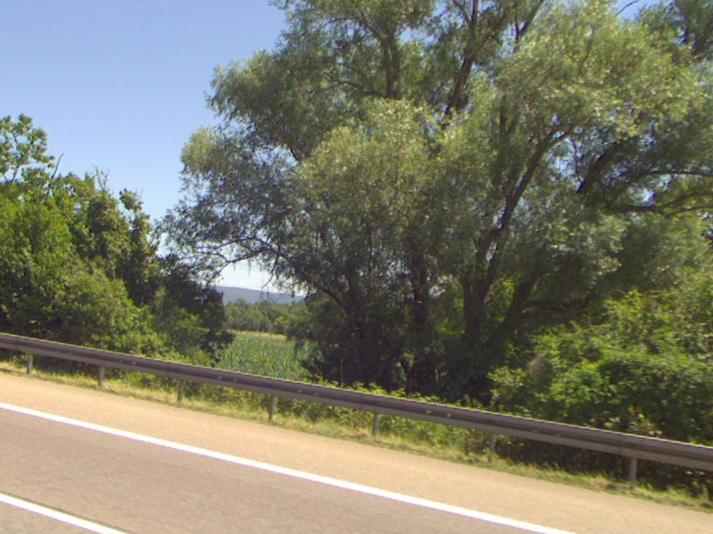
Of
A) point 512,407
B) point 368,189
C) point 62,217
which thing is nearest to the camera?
point 512,407

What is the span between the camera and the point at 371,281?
28539 mm

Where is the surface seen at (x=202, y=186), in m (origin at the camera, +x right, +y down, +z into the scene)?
(-5.59, -2.80, 29.42)

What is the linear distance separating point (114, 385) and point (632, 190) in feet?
56.8

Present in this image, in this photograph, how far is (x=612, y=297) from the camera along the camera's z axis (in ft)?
67.3

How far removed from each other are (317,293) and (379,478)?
19.5 metres

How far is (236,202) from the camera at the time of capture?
28265mm

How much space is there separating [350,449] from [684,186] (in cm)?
1580

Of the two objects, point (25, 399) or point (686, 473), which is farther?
point (686, 473)

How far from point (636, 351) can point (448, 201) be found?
6.44 meters

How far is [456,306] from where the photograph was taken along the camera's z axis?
2411 centimetres

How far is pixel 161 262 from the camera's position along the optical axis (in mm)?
24491

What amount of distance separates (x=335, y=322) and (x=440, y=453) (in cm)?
1397

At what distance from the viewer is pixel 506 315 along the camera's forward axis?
2401 centimetres

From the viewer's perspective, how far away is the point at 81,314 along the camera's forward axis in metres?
19.2

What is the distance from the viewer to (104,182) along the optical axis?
22.1m

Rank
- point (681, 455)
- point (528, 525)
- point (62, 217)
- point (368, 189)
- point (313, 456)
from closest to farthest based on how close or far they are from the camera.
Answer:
point (528, 525)
point (313, 456)
point (681, 455)
point (368, 189)
point (62, 217)

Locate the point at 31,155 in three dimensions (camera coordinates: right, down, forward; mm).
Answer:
(-10215, -3442, 24769)

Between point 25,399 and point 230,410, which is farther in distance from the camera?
point 230,410

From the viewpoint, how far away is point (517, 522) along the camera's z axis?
884 cm

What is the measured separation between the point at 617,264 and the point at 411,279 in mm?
7143

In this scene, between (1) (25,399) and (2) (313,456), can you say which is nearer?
(2) (313,456)

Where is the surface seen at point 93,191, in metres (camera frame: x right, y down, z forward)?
(-7.16, -2.03, 21.74)
